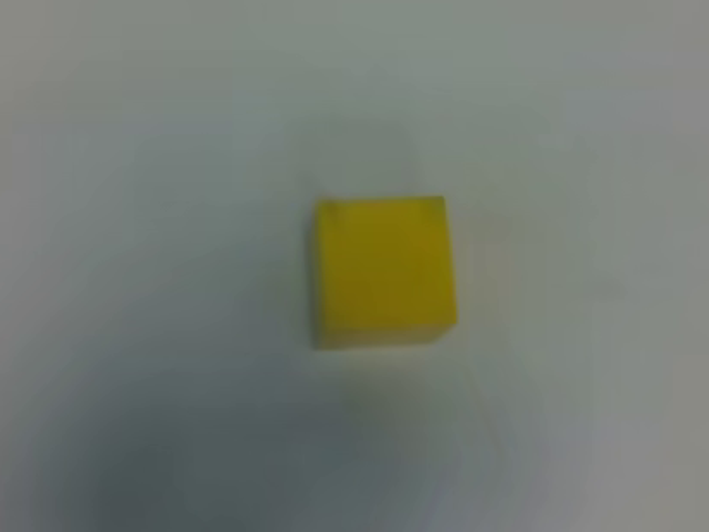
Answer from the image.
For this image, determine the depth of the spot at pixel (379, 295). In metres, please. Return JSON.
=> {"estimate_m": 0.306}
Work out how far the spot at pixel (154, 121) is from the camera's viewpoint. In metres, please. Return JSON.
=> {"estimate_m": 0.355}
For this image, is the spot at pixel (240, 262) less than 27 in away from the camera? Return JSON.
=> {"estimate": true}
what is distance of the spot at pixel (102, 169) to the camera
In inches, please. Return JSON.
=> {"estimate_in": 13.7}
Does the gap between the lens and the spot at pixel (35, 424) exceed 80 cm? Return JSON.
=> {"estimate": false}
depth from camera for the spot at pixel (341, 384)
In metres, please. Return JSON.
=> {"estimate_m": 0.341}
